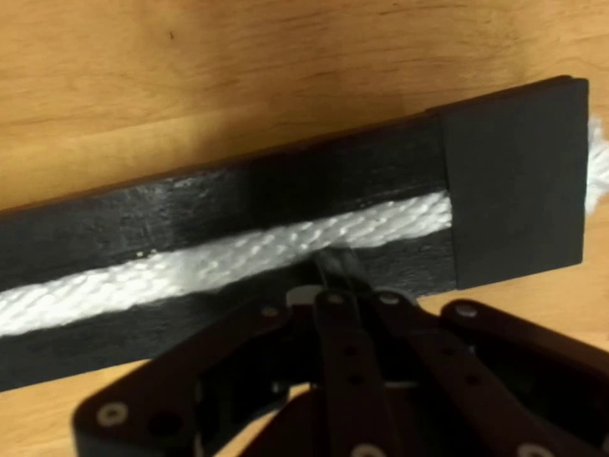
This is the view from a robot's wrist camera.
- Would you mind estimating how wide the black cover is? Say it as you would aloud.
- Fifty millimetres.
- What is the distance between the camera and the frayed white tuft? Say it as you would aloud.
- One hundred seventy millimetres.
